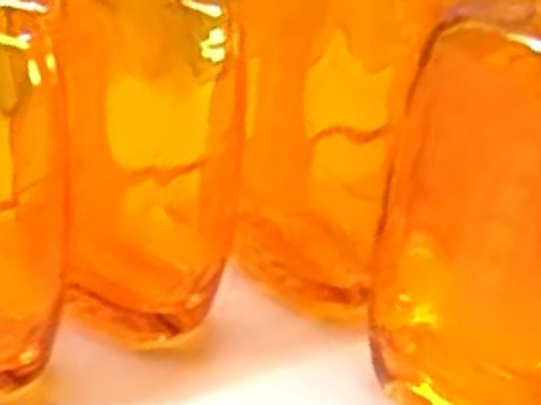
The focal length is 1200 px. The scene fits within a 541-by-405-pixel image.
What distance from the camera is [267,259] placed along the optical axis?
0.53m

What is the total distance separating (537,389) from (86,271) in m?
0.18

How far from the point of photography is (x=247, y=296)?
50.7cm

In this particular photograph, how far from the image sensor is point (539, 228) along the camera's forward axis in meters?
0.40

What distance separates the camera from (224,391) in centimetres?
47.6

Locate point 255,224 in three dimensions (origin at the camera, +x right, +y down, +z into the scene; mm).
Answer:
(-7, 10, 528)

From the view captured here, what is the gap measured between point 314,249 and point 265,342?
5.2 centimetres

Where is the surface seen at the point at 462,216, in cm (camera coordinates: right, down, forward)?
(6.6, 0.5, 41.3)

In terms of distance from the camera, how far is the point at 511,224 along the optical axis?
40.2cm

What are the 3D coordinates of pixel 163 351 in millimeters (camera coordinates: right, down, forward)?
(-43, 60, 483)

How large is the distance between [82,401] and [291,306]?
0.11 m

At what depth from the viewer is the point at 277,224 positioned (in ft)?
1.72

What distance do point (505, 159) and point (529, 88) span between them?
0.083 ft

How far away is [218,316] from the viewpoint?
49.5cm

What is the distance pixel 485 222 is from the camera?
1.337ft

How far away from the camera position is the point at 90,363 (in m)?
0.47

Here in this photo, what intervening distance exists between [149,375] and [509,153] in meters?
0.17
